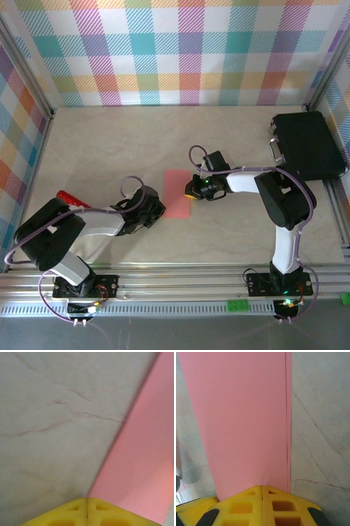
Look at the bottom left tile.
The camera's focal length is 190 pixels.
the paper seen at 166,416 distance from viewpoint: 0.130 metres.
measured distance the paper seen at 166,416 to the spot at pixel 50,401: 0.089 metres.
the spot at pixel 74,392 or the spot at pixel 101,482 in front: The spot at pixel 74,392.
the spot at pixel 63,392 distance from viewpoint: 0.075 metres.
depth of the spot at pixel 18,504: 0.072 metres.
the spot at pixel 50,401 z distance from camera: 0.072 metres.
